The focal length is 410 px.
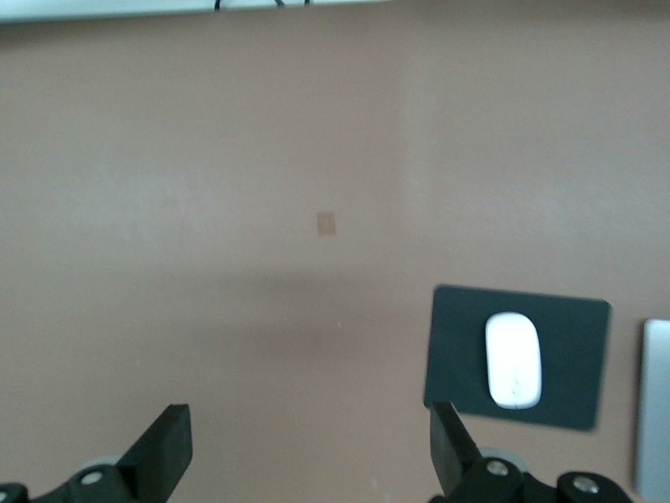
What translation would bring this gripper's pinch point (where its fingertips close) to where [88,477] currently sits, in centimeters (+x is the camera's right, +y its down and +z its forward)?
(-5.3, -0.6, -6.2)

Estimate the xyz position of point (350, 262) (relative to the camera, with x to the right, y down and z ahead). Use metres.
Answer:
(0.015, 0.008, 0.526)

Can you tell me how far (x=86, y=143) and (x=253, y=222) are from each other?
277mm

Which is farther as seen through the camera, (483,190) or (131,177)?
(131,177)

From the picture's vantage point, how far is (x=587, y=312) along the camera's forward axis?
0.48 metres

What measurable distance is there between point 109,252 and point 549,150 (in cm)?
60.3

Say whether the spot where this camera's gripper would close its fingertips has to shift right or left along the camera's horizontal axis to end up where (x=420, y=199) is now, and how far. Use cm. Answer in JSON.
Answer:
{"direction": "right", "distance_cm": 11.2}

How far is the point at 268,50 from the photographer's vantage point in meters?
0.52

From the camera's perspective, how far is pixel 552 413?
19.61 inches

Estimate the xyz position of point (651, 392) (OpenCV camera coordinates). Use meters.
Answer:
(0.369, 0.161, 0.474)

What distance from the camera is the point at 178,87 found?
0.55m

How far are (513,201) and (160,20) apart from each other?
521mm

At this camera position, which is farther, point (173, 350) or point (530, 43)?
point (173, 350)

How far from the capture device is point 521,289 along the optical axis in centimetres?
49.3

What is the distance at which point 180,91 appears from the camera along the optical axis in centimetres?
54.7

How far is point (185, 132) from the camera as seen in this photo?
550 mm

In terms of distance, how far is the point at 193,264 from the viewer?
22.20 inches

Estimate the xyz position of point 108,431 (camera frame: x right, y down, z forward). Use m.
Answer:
(-0.348, 0.265, 0.609)

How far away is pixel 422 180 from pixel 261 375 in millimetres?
338

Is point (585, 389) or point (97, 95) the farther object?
point (97, 95)

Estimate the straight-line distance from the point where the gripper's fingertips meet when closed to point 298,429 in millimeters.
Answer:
431

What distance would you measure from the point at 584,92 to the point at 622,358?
0.32 m

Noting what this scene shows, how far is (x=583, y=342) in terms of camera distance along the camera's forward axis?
48.6 cm

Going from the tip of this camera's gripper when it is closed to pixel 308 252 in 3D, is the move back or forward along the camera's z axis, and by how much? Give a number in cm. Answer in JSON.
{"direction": "forward", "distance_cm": 37.0}

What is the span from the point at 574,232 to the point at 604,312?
103 mm
